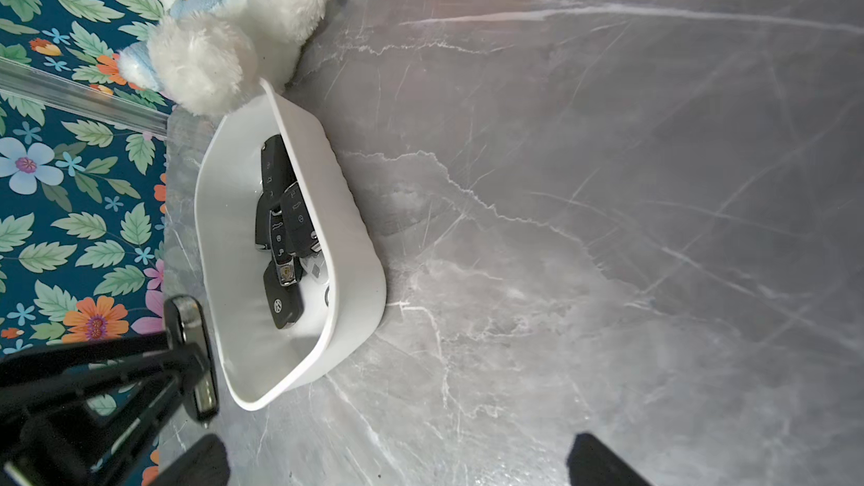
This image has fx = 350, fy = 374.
How far would my fingertips travel in a straight line to get to the car key seen at x=304, y=244? [mm] Format: JSON -> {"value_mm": 200}
Which side would I find the key-filled storage box seen at x=269, y=358 on relative to my fingers, left or right? Format: JSON -> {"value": "left"}
How far ahead of your fingertips is the key-filled storage box seen at x=269, y=358, counting only the way the gripper faces? [mm] Format: JSON -> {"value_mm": 185}
